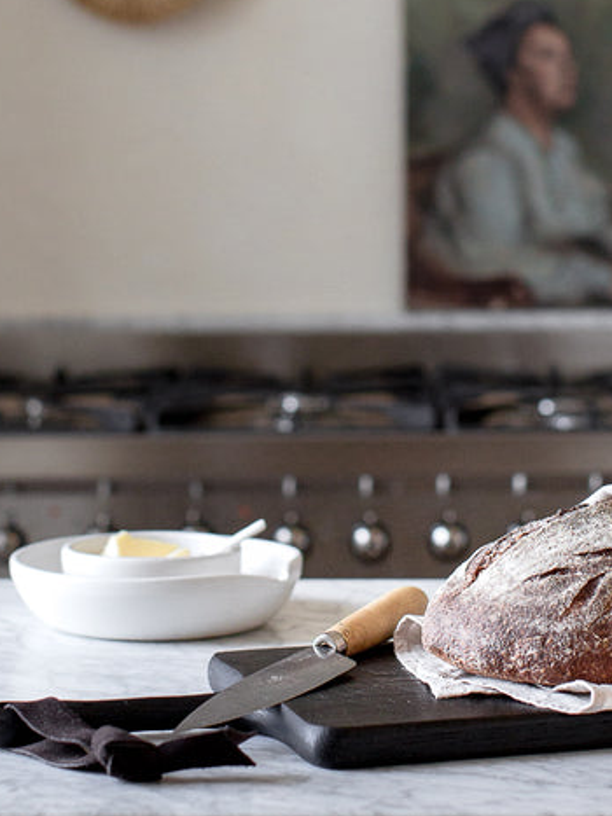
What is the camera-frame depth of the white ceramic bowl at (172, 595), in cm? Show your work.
Edge pixels: (8, 571), (300, 579)
Actual span parallel to the image plane ≈ 22.7 cm
Span in pixels = √((300 - 8)² + (579 - 571)²) = 292 px
Focal length ≈ 1780 px
Distance = focal length × actual span / span in pixels = 1780 × 22.7 / 292 = 138.4 cm
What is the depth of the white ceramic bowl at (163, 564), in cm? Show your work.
Edge pixels: (60, 554), (238, 554)
Actual span parallel to the image plane ≈ 14.1 cm
Span in pixels = 238 - 60 = 178 px
Distance = focal length × actual span / span in pixels = 1780 × 14.1 / 178 = 141.0 cm
